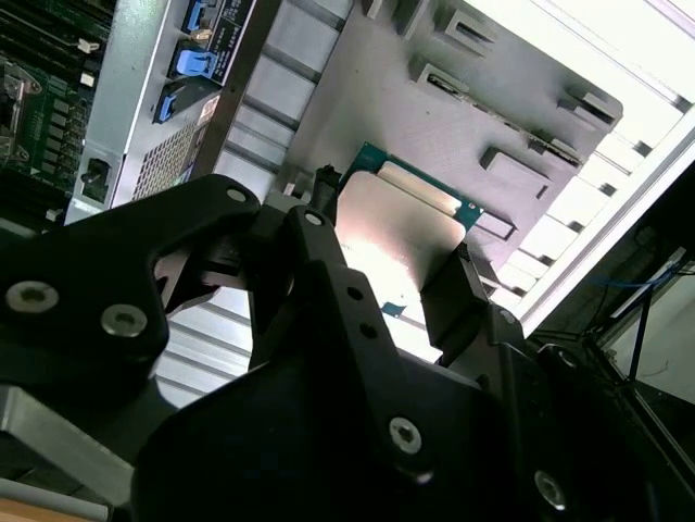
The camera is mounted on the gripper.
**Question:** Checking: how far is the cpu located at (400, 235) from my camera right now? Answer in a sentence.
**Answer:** Looking through the camera, the cpu located at (400, 235) is about 15.0 centimetres away.

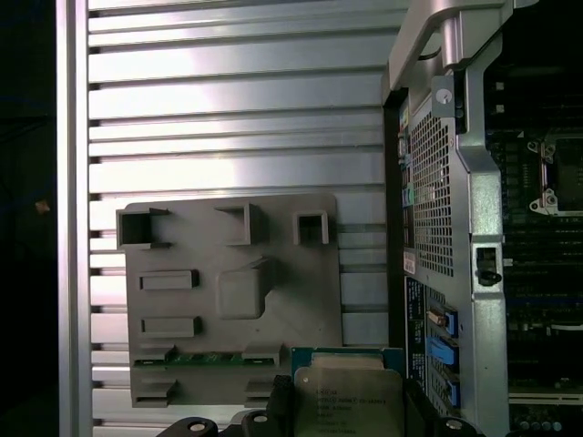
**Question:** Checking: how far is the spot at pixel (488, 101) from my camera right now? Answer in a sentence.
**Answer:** Looking through the camera, the spot at pixel (488, 101) is about 32.1 centimetres away.

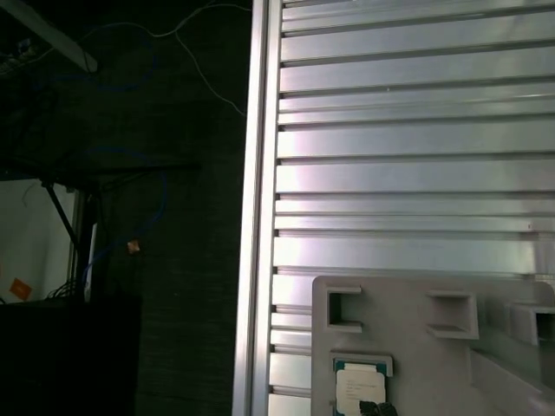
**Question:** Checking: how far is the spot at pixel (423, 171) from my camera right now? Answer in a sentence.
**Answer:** Looking through the camera, the spot at pixel (423, 171) is about 35.4 centimetres away.

